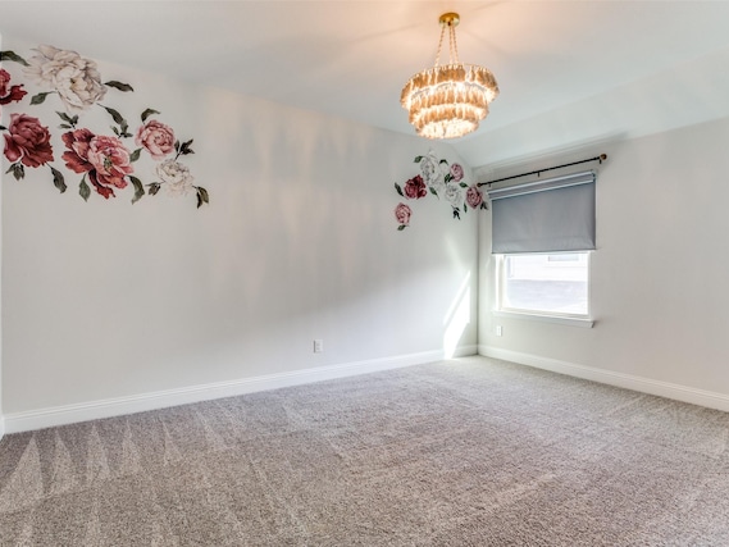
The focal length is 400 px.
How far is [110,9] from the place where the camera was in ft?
7.57

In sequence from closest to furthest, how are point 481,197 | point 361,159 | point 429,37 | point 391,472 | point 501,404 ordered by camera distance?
point 391,472 < point 429,37 < point 501,404 < point 361,159 < point 481,197

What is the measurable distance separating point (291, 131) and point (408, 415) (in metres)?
2.65

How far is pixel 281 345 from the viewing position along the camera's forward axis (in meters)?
3.62

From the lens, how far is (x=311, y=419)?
2.90 m

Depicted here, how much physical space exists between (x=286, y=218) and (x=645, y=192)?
10.4ft

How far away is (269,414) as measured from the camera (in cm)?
299

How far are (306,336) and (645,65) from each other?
3.40 m

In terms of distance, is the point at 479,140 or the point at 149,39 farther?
the point at 479,140

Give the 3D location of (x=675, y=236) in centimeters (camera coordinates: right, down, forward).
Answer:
(258, -31, 331)

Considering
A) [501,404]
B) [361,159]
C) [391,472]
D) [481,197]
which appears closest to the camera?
[391,472]

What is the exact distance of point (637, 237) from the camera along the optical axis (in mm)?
3545

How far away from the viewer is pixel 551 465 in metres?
2.21

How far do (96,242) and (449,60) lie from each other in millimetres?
2825

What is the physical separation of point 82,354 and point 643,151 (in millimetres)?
4764

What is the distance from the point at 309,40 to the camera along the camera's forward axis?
2.60 m

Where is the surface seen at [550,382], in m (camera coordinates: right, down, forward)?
(1.75, 1.03, 3.77)

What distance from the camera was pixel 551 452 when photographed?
2.36 meters

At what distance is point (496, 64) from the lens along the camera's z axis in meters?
2.89

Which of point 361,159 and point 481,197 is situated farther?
point 481,197

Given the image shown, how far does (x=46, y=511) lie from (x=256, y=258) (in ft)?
7.00

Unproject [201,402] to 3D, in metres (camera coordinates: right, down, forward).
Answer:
(-1.30, 1.03, 3.21)
